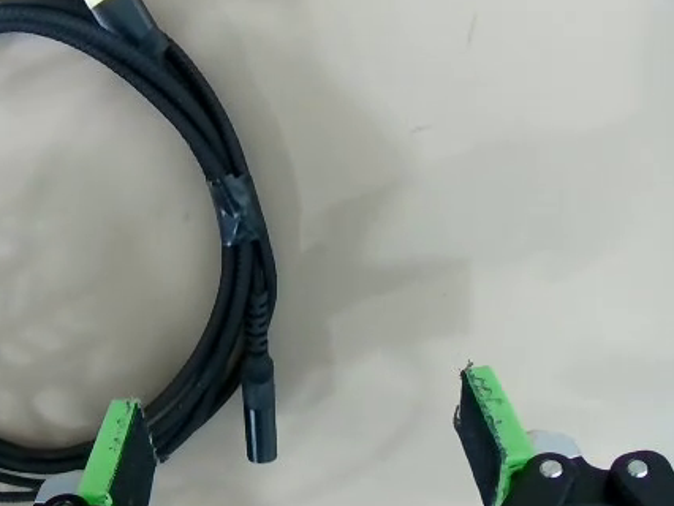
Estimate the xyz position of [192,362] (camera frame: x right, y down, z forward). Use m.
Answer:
(-0.044, 0.034, 0.172)

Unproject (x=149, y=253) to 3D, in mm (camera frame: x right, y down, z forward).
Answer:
(-58, 1, 172)

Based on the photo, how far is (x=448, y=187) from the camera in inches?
7.09

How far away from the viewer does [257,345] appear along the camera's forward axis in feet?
0.56

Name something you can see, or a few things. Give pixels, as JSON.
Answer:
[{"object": "cable", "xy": [222, 174]}]

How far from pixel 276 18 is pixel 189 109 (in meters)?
0.04

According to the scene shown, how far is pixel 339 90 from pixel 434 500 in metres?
0.17

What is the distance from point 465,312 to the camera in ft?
0.64

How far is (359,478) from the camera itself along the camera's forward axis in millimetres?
212

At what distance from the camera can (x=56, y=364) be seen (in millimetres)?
178

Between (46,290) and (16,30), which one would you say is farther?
(46,290)

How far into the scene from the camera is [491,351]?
0.20 meters

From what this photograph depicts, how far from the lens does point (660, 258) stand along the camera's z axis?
204mm

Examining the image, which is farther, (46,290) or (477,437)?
(46,290)

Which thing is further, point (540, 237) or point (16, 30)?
point (540, 237)

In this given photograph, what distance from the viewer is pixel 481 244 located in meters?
0.19

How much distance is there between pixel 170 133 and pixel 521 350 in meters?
0.14

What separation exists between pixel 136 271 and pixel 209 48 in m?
0.07
